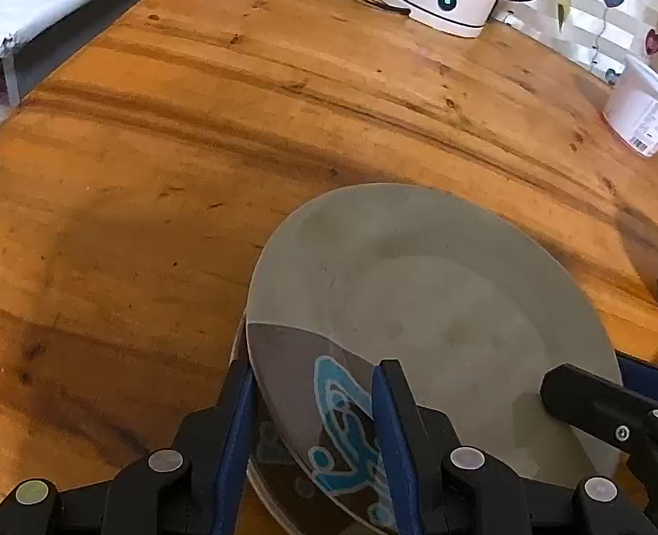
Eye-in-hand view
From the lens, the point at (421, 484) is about 2.9 in away.
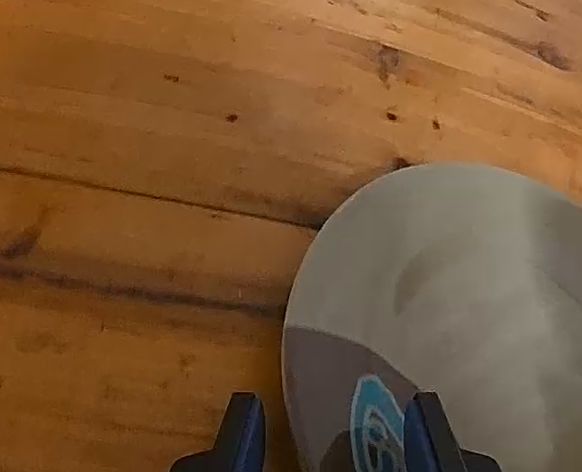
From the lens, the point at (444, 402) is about 5.4 in away.
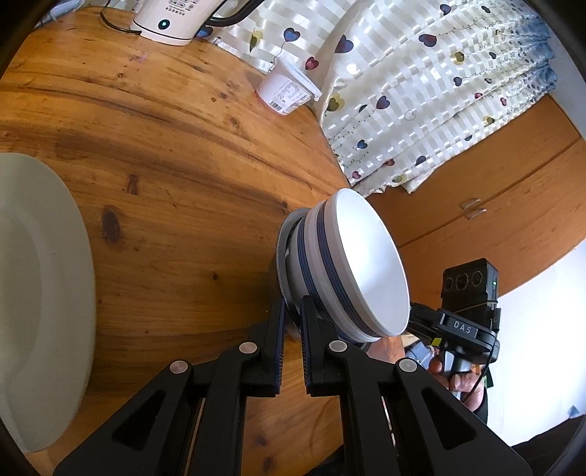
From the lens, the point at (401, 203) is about 39.2 in away.
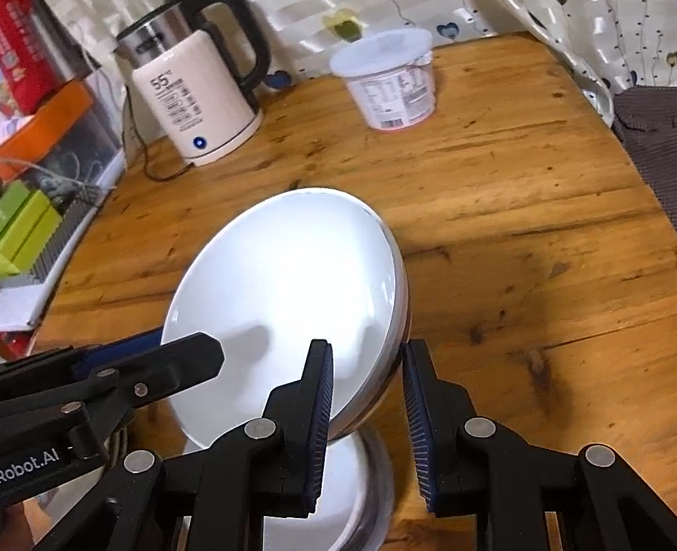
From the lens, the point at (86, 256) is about 21.2 in away.
